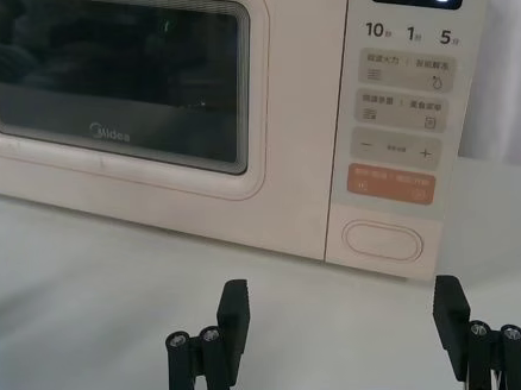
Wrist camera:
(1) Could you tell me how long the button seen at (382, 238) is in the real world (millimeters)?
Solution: 58 mm
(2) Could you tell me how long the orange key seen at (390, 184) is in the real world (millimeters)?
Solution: 58 mm
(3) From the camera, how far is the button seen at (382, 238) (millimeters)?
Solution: 336 mm
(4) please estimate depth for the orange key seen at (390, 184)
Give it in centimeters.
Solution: 31.9 cm
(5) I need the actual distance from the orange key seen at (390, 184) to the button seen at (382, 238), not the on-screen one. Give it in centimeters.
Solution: 4.4 cm
